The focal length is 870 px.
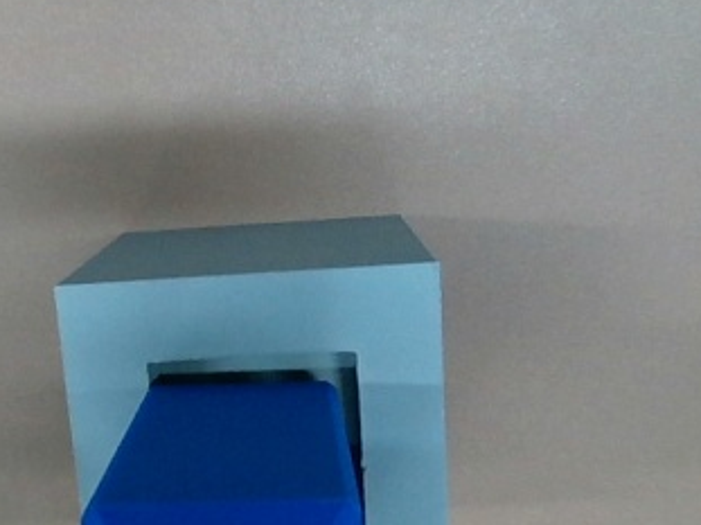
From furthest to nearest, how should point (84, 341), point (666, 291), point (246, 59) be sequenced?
point (666, 291) → point (246, 59) → point (84, 341)

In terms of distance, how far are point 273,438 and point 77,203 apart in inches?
5.24

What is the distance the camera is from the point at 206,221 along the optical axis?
10.84 inches

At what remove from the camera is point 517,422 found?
0.294m

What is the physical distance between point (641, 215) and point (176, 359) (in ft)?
0.524

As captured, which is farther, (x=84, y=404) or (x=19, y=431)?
(x=19, y=431)

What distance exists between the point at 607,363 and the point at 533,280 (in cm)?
3.8

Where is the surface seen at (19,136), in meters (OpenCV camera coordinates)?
(-0.104, -0.040, 0.266)

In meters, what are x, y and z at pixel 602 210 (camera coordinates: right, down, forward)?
(0.080, -0.016, 0.282)

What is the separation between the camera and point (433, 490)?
8.29 inches

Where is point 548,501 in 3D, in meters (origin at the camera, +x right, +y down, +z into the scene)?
(0.067, 0.081, 0.300)

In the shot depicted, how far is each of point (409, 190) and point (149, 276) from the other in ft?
0.331

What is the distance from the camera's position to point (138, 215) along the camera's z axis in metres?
0.274

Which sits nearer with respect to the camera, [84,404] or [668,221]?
[84,404]

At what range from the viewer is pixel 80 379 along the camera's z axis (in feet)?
0.663

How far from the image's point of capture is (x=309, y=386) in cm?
20.2

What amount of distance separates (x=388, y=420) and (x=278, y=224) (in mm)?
88

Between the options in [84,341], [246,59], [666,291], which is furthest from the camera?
[666,291]

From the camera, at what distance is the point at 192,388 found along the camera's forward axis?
19.9 cm

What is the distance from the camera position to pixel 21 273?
0.902 ft

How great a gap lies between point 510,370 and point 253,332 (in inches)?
4.62

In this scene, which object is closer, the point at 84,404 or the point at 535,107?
the point at 84,404

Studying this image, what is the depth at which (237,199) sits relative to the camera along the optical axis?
0.899ft
